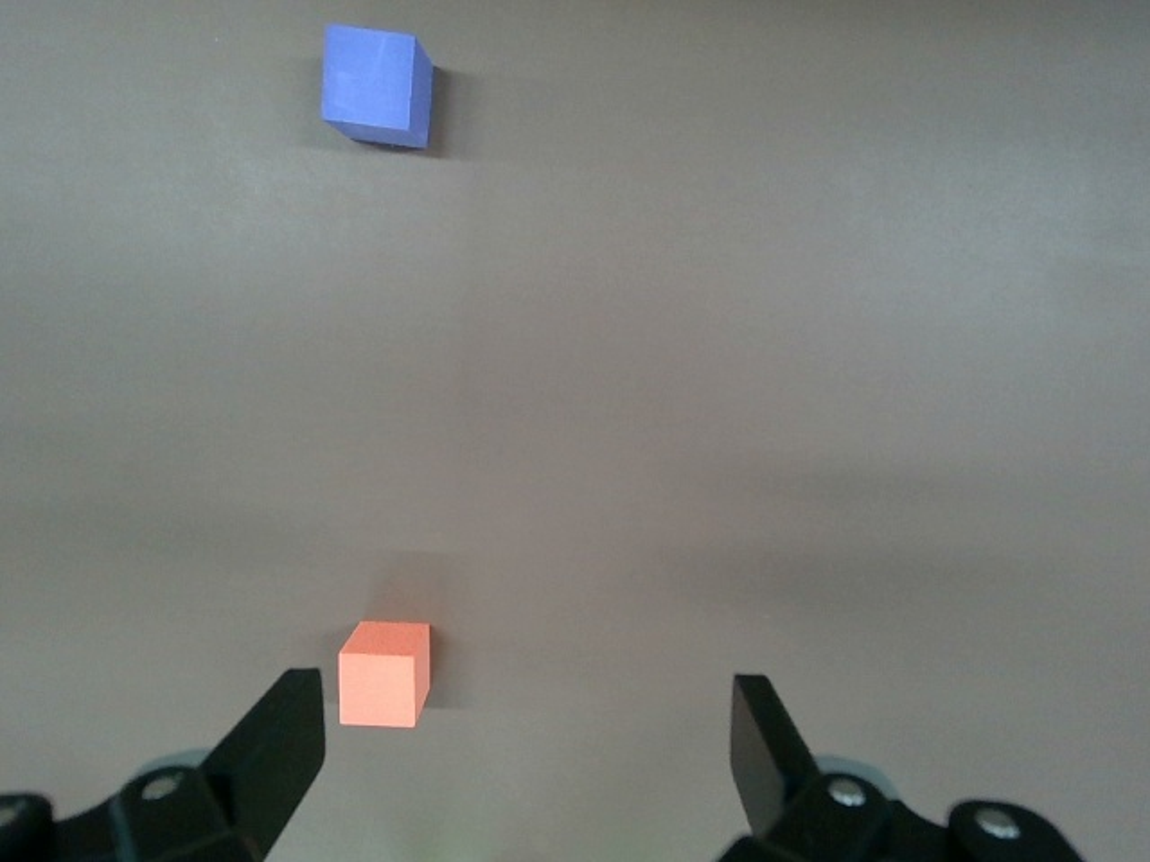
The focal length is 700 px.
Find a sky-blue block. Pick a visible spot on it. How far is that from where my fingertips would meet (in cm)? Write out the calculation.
Where the fingertips would meet: pixel (533, 686), depth: about 16.4 cm
Sky-blue block: pixel (378, 70), depth: about 46.2 cm
Ahead = object depth - fingertip depth = 46.2 - 16.4 = 29.8 cm
Right of the fingertips: about -12.4 cm
Down from the fingertips: about -30.3 cm
Total distance = sqrt(ahead^2 + right^2 + down^2) = sqrt(29.8^2 + (-12.4)^2 + (-30.3)^2) = 44.3 cm
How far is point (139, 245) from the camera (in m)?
0.540
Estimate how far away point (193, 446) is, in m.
0.572
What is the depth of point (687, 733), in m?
0.630
